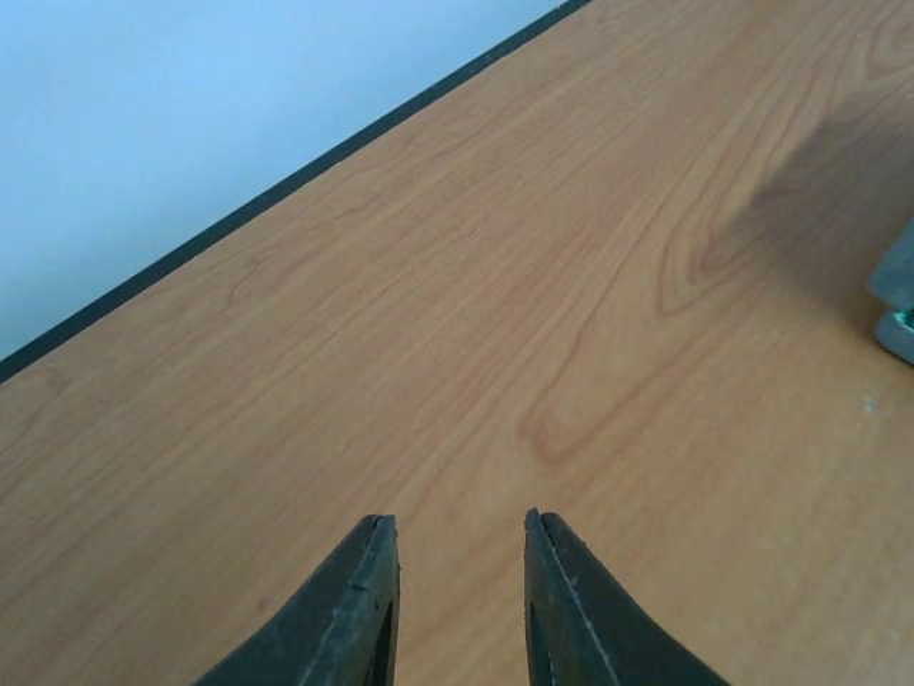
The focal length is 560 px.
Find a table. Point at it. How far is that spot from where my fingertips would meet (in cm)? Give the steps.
Where the fingertips would meet: at (460, 549), depth: about 9.5 cm
Table: at (473, 286), depth: about 27.0 cm
Forward = object depth - fingertip depth = 27.0 - 9.5 = 17.5 cm
Right of the fingertips: about 0.9 cm
Down from the fingertips: about -6.3 cm
Total distance = sqrt(forward^2 + right^2 + down^2) = sqrt(17.5^2 + 0.9^2 + (-6.3)^2) = 18.6 cm
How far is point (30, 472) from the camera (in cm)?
22.9
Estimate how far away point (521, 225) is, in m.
0.291
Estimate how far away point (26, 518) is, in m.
0.218
